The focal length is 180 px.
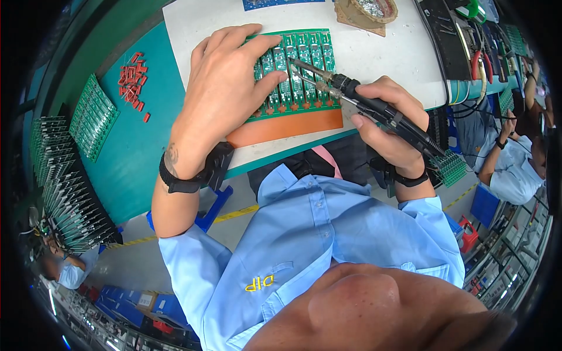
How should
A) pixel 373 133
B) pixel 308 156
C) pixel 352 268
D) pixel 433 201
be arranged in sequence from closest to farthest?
pixel 352 268, pixel 373 133, pixel 433 201, pixel 308 156

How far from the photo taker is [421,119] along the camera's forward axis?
144 mm

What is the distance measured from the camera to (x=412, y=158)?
185 millimetres

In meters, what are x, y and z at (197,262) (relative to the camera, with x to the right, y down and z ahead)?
(-0.134, 0.135, 0.225)

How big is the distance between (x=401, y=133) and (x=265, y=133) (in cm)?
18.2

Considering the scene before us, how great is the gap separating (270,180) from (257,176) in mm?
45

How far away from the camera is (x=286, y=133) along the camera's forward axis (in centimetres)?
25.9

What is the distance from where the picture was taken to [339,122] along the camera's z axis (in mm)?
255

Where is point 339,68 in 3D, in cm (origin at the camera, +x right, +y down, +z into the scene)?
(7.9, -15.3, 22.4)

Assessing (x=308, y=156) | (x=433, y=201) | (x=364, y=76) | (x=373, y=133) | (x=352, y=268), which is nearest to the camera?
(x=352, y=268)

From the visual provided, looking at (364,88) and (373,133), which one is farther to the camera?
(373,133)

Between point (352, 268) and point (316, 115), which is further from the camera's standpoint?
point (316, 115)

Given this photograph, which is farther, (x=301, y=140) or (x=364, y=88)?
(x=301, y=140)

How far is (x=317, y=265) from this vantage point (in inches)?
8.07

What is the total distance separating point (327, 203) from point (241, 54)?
315 mm

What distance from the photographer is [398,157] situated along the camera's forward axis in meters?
0.182

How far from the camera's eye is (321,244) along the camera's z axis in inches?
11.02

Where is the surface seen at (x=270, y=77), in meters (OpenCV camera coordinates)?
(-0.018, -0.113, 0.193)

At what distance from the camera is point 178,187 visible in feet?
0.586

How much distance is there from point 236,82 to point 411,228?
1.066 feet

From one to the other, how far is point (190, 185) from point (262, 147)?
0.117m

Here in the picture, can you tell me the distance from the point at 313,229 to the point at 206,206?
926 mm

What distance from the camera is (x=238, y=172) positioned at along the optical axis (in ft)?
0.924
